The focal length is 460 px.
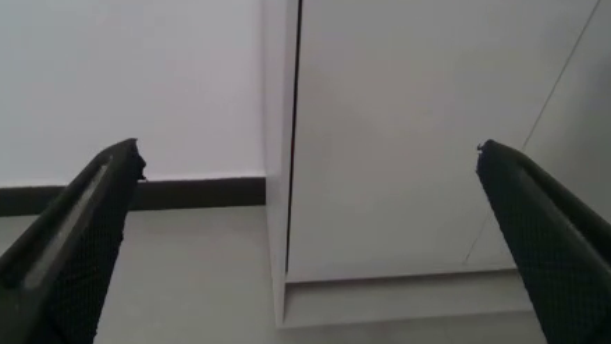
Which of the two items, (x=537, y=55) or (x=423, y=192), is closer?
(x=537, y=55)

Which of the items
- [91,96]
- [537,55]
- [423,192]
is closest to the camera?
[537,55]

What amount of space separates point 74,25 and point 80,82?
0.08 meters

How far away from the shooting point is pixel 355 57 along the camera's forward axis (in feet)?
1.11

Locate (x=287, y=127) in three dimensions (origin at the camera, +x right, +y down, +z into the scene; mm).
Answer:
(-16, -36, 370)

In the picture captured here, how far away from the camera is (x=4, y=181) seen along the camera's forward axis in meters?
0.65

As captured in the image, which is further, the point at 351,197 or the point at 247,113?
the point at 247,113

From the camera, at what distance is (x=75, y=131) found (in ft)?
2.02

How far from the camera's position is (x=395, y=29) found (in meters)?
0.33

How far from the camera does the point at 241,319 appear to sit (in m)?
0.63

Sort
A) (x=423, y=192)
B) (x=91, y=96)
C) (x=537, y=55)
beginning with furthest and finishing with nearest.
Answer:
(x=91, y=96)
(x=423, y=192)
(x=537, y=55)

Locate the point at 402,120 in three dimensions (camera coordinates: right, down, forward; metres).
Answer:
(0.080, -0.043, 0.387)

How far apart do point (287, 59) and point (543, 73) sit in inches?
8.27

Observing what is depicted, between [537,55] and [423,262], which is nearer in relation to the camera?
[537,55]

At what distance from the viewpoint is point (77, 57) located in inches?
21.59

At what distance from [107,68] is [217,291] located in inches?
13.46

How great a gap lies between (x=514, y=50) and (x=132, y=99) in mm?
462

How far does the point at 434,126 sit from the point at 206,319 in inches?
16.27

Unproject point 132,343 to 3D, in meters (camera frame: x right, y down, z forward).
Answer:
(-0.231, 0.228, 0.586)

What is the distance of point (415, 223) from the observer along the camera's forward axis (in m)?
0.49

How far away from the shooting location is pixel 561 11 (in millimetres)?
341

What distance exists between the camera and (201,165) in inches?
27.21

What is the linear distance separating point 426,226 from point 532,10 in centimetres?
24.0
